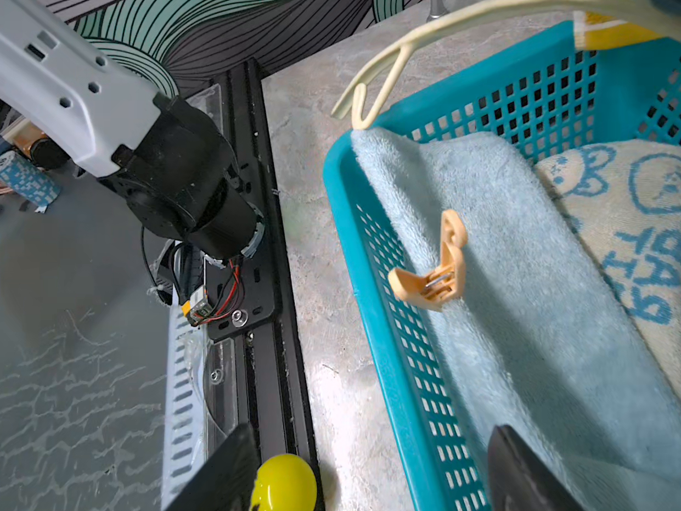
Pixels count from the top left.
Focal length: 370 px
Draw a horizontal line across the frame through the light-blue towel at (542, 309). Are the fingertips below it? Yes.
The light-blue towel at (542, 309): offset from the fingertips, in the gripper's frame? Right: 9.9 centimeters, down: 4.1 centimeters, forward: 11.0 centimeters.
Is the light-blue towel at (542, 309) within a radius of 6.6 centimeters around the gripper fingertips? No.
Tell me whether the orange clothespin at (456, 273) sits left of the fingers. No.
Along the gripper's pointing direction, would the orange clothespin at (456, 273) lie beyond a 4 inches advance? No.
